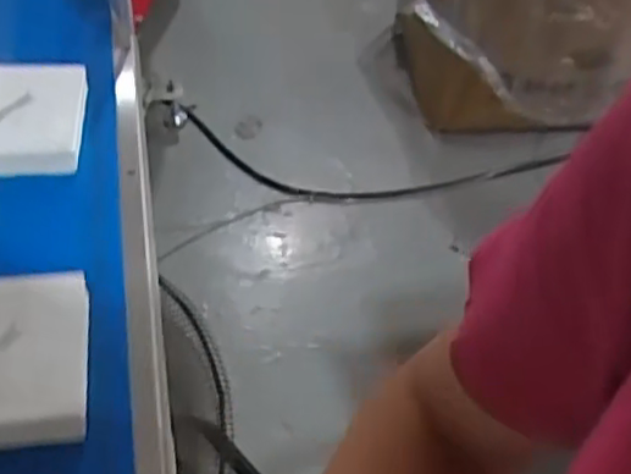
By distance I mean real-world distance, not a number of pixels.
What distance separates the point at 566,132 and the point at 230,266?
2.929 ft

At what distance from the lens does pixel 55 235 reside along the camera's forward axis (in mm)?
666

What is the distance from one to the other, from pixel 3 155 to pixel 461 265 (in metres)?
1.244

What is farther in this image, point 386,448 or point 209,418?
point 209,418

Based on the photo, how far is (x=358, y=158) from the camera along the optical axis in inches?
74.52

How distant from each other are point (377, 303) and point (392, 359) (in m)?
0.145

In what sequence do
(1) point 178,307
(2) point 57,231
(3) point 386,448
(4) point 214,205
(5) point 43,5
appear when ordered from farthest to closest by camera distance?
(4) point 214,205 > (1) point 178,307 > (5) point 43,5 > (2) point 57,231 > (3) point 386,448

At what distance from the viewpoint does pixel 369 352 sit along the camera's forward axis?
5.197 feet

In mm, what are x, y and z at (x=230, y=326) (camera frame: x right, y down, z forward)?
(-168, 176, 1573)

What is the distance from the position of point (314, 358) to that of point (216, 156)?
589mm

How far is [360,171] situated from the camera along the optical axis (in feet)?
6.165

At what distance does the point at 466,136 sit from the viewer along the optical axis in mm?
1924

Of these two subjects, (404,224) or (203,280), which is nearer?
(203,280)

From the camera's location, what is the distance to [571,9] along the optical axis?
159.3 centimetres

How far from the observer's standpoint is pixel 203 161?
185.2cm

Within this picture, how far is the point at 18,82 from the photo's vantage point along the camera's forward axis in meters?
0.696

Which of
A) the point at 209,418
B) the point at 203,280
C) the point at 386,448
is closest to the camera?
the point at 386,448

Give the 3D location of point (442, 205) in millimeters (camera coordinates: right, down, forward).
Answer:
(288, -71, 1862)

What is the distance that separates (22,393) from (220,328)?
105.1cm

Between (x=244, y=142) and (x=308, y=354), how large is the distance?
0.605 m

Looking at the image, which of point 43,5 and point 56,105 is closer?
point 56,105

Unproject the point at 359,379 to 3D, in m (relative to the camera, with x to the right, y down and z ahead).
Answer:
(0.082, 0.270, 1.544)

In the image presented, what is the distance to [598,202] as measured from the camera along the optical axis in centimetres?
26.1
